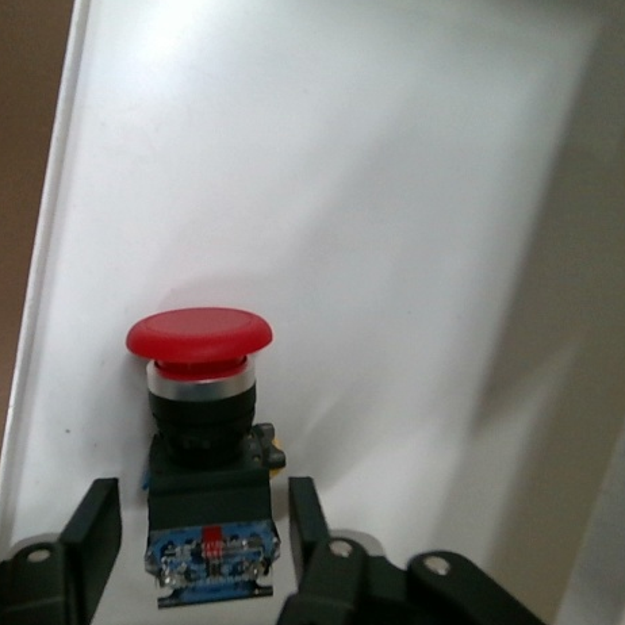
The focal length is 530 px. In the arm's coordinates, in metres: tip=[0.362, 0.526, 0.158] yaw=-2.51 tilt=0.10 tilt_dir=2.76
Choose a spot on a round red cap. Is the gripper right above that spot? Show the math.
Round red cap: pixel (204, 337)
Going straight down, the gripper lands at: (202, 502)
Gap right in the image ≈ 0.003 m
Gap up in the image ≈ 0.058 m
Image right, in the arm's axes = (cos(yaw), sin(yaw)) = (cos(-2.51), sin(-2.51)) = (-0.807, -0.590)
Image up, in the arm's axes = (-sin(yaw), cos(yaw)) = (0.590, -0.807)
Move = gap right × image right + gap up × image up = 0.003 × (-0.807, -0.590) + 0.058 × (0.590, -0.807) = (0.032, -0.049) m
Goal = tip + move = (0.362, 0.526) + (0.032, -0.049) = (0.394, 0.477) m
Distance to move = √(0.032² + (-0.049)²) = 0.059 m
Lined up (within 0.02 m)? 0.059 ≥ 0.02, so no
